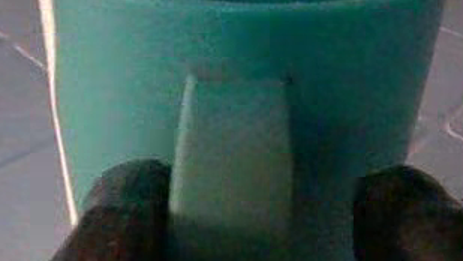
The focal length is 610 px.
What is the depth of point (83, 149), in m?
0.13
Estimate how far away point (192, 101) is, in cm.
9.0
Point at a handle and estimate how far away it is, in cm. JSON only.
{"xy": [230, 195], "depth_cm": 7.9}
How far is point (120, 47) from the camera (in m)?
0.10
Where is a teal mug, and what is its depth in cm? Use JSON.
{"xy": [243, 48], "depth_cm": 9.5}
